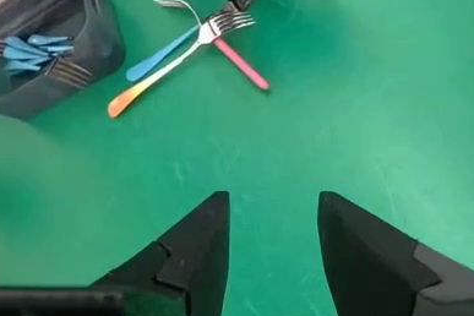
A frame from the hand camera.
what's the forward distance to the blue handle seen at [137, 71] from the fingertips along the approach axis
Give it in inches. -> about 15.2 in
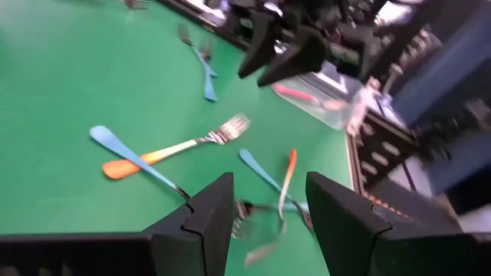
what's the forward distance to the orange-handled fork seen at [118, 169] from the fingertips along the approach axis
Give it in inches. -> about 5.0 in
